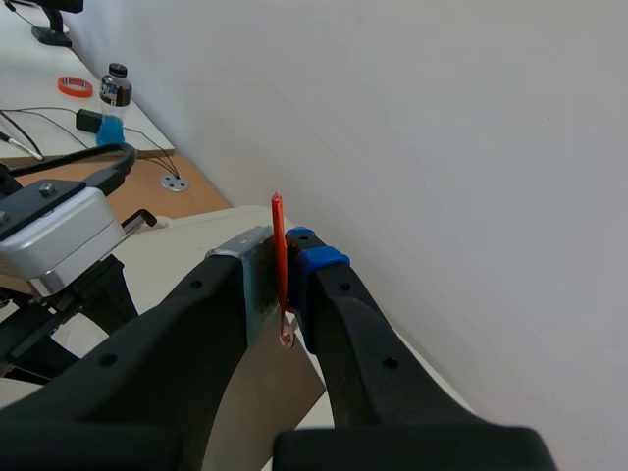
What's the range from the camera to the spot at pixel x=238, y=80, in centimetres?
Approx. 92.0 cm.
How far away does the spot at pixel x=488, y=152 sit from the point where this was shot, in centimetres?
Approx. 59.7 cm.
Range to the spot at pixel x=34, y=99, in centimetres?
Approx. 103.1 cm.
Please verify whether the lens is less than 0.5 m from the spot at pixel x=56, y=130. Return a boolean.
False
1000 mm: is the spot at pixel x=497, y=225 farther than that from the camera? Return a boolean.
False
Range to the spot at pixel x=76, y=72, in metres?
Approx. 1.225 m.
